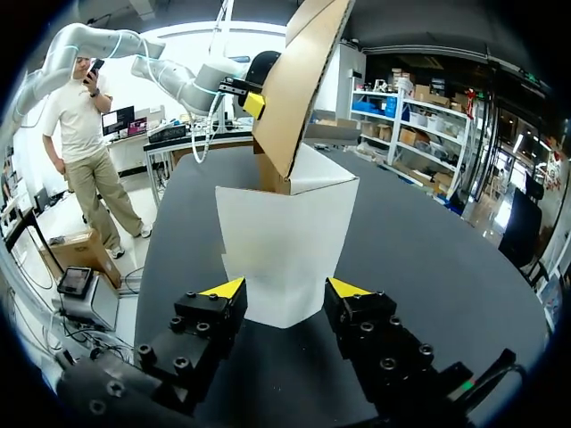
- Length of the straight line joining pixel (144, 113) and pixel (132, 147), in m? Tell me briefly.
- I'd say 0.64 meters.
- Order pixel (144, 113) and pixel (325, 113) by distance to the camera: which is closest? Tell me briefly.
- Pixel (144, 113).
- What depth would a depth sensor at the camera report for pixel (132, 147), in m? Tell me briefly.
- Pixel (132, 147) sits about 2.26 meters away.
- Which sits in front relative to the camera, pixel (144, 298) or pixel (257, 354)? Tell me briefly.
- Pixel (257, 354), by the look of it.
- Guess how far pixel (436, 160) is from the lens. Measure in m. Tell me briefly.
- 1.80 meters or so.
